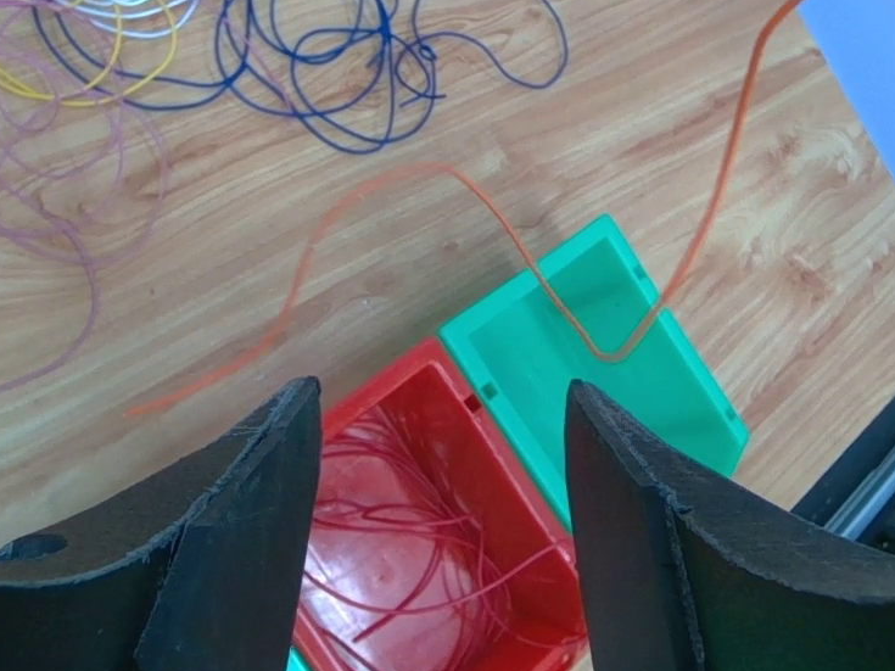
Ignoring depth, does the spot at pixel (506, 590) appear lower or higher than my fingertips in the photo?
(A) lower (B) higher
A
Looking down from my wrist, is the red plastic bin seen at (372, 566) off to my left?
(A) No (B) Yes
B
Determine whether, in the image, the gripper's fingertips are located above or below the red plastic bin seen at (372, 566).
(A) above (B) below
A
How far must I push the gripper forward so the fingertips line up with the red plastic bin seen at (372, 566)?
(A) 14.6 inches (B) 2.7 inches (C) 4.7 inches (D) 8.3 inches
B
